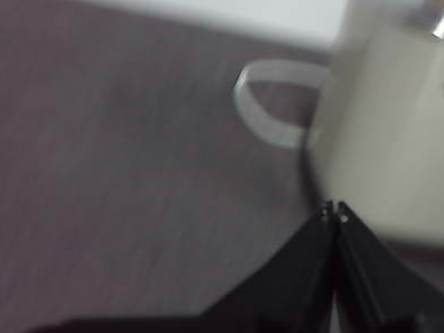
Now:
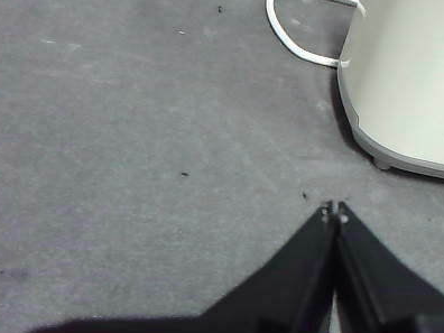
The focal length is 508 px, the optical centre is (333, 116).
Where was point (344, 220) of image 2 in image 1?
on the gripper
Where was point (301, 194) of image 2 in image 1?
hidden
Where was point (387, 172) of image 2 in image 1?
hidden
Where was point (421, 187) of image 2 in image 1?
hidden
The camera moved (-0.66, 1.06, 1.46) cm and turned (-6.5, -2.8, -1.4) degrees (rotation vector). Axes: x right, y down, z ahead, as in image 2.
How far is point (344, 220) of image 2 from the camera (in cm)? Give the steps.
Match in image 1: it moves with the camera, so can't triangulate
Depth ≈ 11.8 cm
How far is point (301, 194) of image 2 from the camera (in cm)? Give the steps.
Match in image 1: hidden, so can't triangulate
Depth ≈ 31.9 cm
